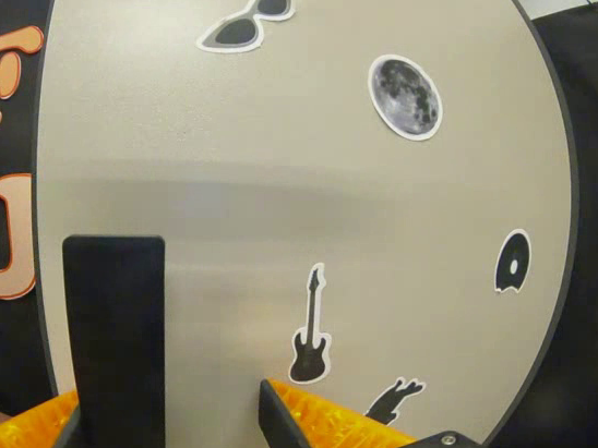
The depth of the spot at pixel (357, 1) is 6 in.
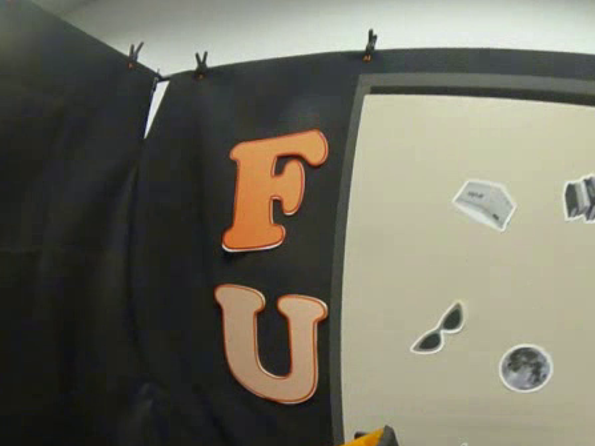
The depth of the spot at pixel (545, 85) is 13 in.
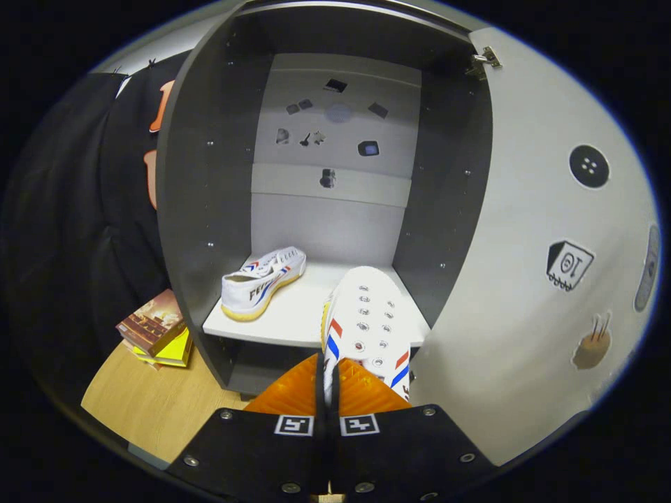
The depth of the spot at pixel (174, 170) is 7 in.
